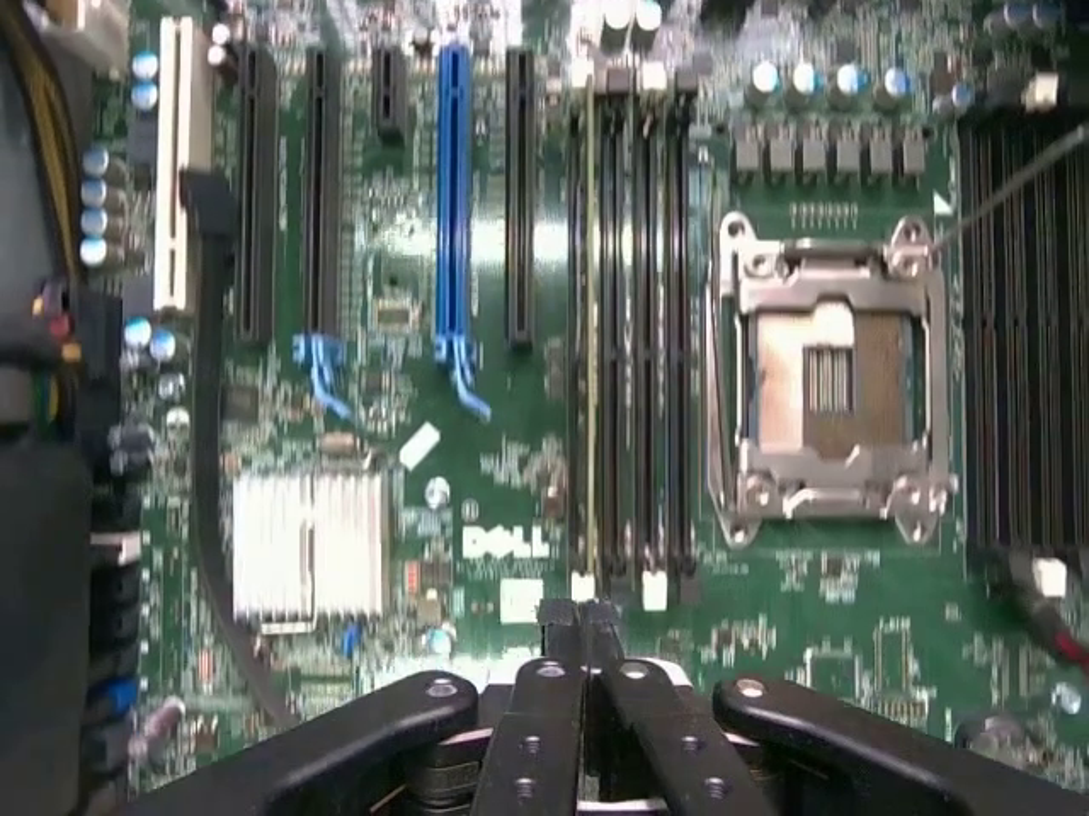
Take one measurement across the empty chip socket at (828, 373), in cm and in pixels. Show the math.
Actual span ≈ 8.5 cm
Endpoints: (827, 241), (830, 518)
Span in the image = √((830 − 827)² + (518 − 241)²) = 277 px
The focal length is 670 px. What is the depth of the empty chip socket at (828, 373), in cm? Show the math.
Depth = focal length × actual span ÷ span in the image = 670 × 8.5 ÷ 277 = 20.6 cm
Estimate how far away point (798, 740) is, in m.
0.092
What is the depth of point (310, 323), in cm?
19.9
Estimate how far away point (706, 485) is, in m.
0.206
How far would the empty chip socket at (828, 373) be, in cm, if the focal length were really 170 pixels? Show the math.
Depth = focal length × actual span ÷ span in the image = 170 × 8.5 ÷ 277 = 5.2 cm
